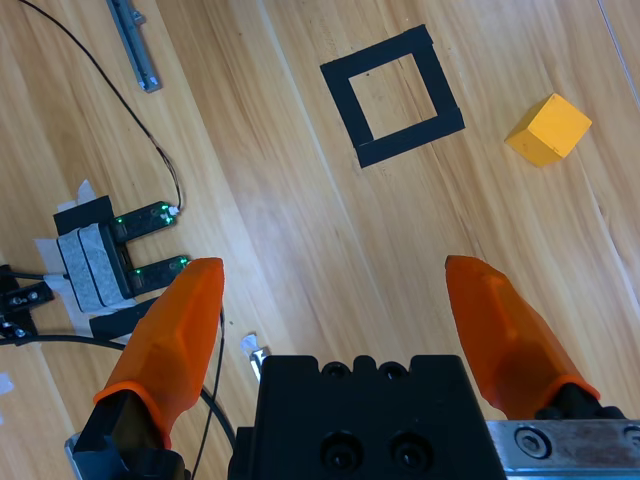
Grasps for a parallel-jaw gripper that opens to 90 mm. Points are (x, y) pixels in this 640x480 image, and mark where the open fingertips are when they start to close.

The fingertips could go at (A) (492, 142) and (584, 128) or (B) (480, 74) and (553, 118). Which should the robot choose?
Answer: A

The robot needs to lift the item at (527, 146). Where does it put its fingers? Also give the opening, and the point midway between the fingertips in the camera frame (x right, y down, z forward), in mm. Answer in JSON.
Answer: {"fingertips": [[528, 183], [550, 87]], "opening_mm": 88, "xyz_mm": [196, -100, 346]}

